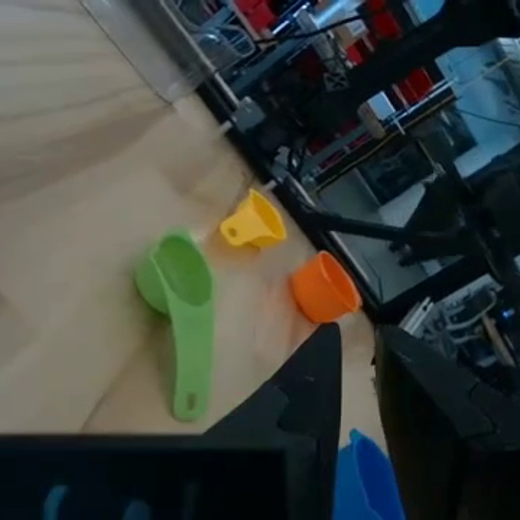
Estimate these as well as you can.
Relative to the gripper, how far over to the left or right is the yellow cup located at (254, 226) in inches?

3.2 to the left

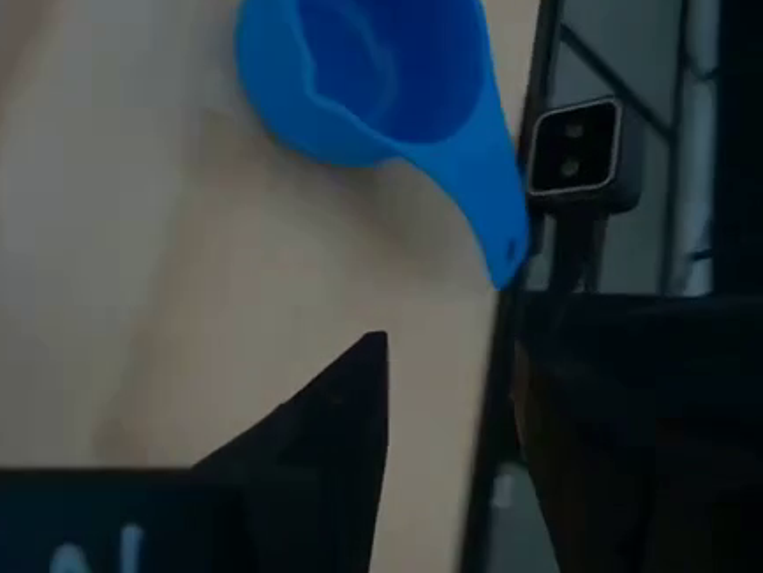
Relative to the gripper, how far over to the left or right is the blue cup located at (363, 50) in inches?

1.0 to the left

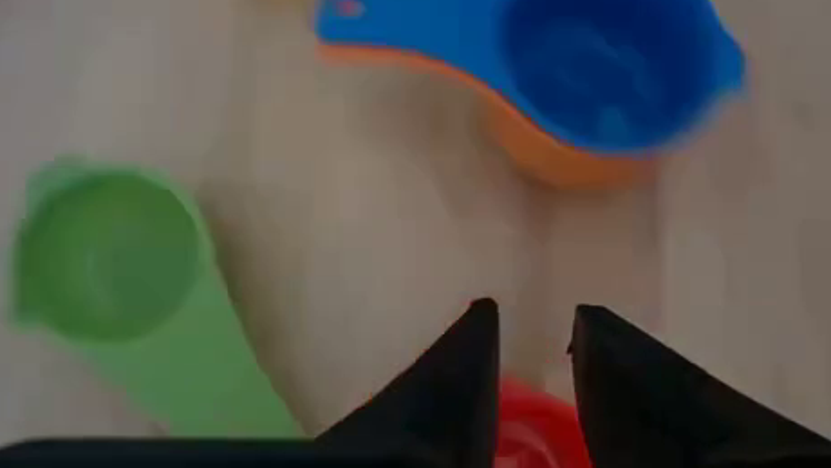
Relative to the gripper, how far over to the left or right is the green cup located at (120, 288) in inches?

5.6 to the left

